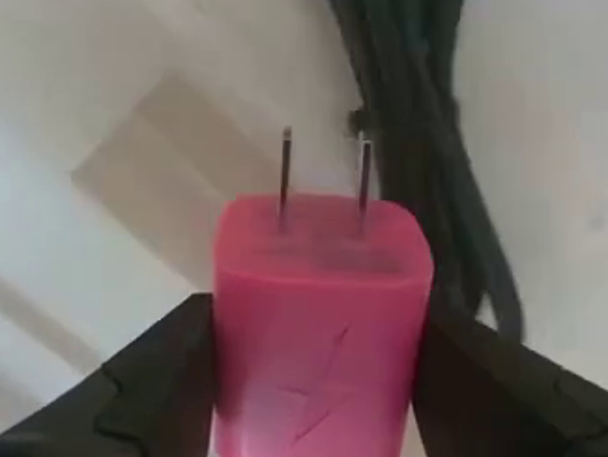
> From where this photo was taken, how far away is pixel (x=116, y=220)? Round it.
Roughly 0.15 m from the viewpoint.
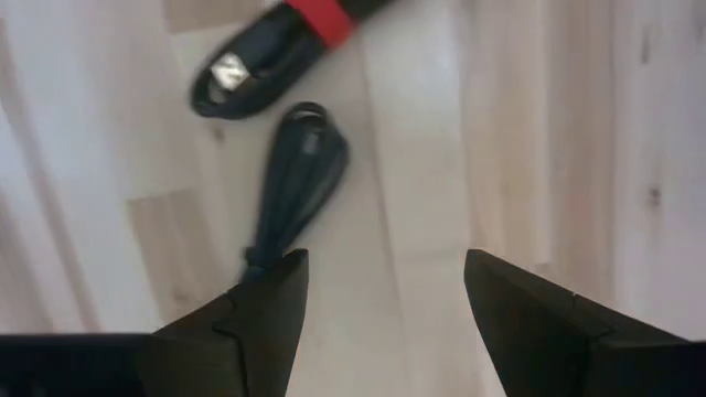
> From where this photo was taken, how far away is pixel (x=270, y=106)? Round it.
Roughly 0.18 m from the viewpoint.
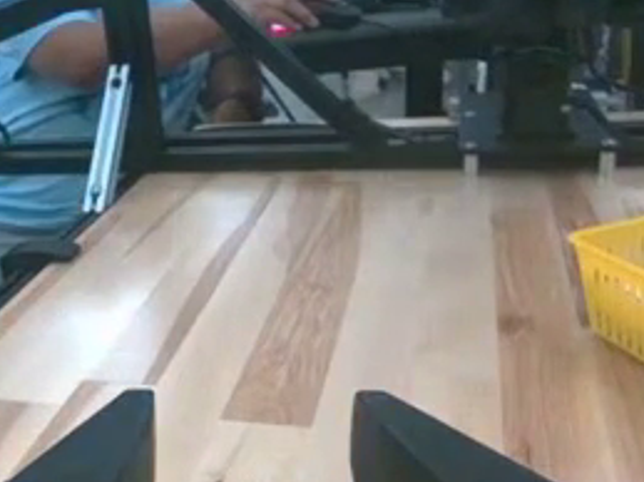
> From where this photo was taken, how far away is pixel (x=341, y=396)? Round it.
Roughly 0.41 m from the viewpoint.
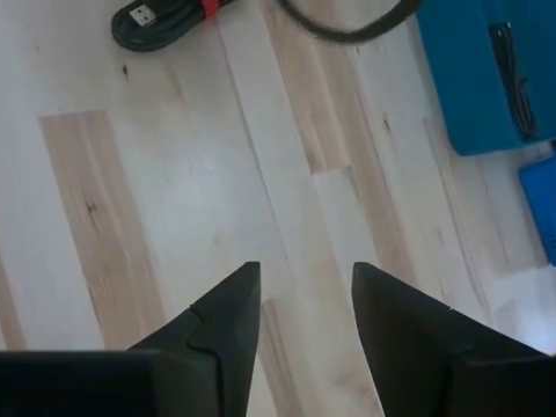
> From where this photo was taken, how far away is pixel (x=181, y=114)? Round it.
Roughly 0.26 m from the viewpoint.
